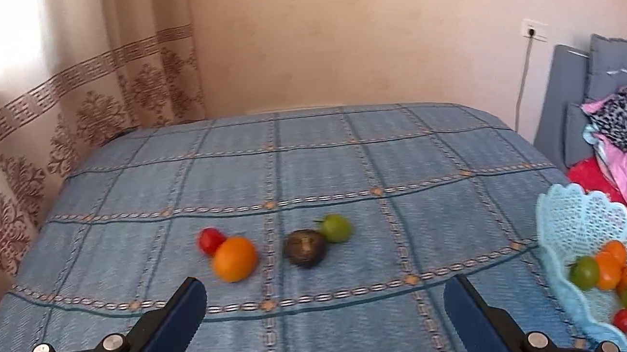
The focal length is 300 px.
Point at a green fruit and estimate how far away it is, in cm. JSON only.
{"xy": [334, 226], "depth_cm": 27.8}
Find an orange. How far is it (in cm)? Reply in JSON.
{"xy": [235, 259], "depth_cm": 24.0}
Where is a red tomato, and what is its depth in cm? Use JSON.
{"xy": [211, 237], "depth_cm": 26.4}
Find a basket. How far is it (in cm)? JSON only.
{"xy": [576, 222], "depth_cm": 24.6}
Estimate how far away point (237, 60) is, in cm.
104.6
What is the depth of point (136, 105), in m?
0.666
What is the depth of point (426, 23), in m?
1.011
